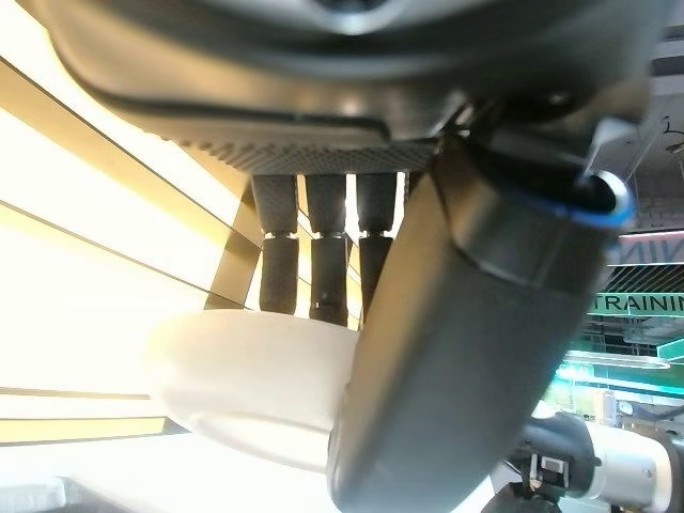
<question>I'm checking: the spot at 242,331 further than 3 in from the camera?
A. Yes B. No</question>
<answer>A</answer>
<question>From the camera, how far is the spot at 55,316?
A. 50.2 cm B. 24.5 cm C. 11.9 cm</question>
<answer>A</answer>
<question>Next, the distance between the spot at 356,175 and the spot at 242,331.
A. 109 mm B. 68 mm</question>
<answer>B</answer>
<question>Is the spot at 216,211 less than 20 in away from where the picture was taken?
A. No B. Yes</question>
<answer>A</answer>
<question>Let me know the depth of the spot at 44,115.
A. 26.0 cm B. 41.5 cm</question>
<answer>B</answer>
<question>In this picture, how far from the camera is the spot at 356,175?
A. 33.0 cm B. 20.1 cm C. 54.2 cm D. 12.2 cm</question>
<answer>D</answer>
